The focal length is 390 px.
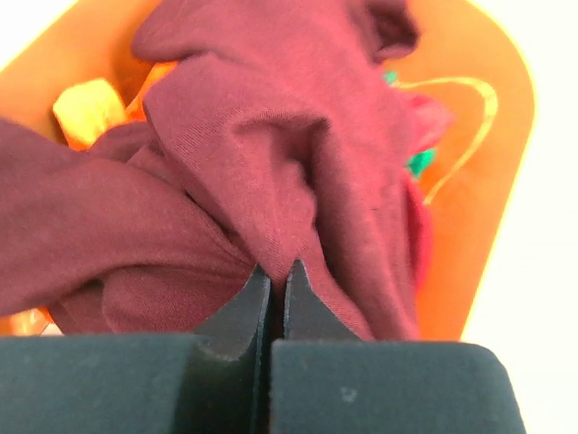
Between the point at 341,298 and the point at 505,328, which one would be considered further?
the point at 505,328

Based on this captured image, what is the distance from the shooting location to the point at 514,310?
0.400 metres

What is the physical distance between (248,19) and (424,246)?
173mm

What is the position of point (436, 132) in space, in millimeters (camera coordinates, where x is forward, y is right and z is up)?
(241, 94, 54)

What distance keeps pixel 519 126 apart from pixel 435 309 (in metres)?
0.139

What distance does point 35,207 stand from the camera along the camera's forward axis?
15.5cm

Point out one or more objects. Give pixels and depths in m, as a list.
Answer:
- maroon t-shirts [278, 156]: 0.144 m
- orange basket [485, 205]: 0.245 m

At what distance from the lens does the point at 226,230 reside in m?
0.138

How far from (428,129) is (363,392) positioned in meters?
0.231

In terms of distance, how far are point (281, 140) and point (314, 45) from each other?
6.2cm

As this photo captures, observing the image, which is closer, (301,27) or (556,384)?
(301,27)

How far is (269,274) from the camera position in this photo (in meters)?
0.121

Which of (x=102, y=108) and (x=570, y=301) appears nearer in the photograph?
(x=102, y=108)

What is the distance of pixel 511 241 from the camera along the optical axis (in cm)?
42.2

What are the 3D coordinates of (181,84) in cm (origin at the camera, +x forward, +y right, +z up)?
(14.1, -3.9, 4.8)

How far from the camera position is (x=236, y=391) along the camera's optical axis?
0.170ft

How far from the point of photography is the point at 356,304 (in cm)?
14.1

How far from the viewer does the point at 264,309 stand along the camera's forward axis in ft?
0.312
